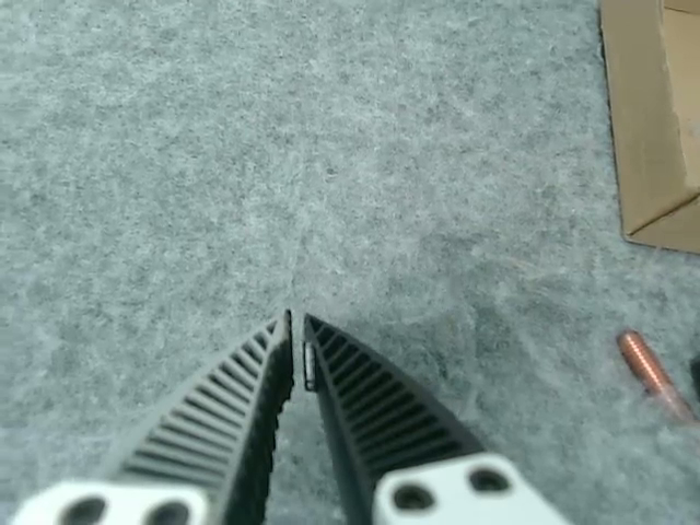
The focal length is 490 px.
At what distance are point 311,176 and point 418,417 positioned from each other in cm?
12.3

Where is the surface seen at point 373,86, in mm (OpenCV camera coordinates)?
(11, -77, 212)

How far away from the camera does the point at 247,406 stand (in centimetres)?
9.4

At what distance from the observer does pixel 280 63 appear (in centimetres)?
21.2

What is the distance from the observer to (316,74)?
212mm

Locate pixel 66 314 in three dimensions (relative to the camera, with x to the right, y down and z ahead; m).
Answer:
(-0.095, 0.016, 0.166)

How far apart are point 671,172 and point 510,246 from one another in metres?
0.061

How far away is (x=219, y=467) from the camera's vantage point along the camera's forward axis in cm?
8.0

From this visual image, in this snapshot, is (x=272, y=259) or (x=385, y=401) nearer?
(x=385, y=401)

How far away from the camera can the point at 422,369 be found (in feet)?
0.561

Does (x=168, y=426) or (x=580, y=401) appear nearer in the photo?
(x=168, y=426)

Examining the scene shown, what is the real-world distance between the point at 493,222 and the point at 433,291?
3.9 cm

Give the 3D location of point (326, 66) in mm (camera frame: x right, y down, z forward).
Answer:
(-10, -86, 214)

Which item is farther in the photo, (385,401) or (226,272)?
(226,272)

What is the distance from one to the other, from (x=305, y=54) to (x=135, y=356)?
0.466ft

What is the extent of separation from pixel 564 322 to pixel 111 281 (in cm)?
16.2

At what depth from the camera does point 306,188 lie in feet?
0.625

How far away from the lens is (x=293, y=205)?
18.7cm

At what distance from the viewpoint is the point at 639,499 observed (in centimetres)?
16.0

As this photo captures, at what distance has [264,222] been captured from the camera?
0.601 feet

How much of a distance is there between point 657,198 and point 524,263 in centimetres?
5.3
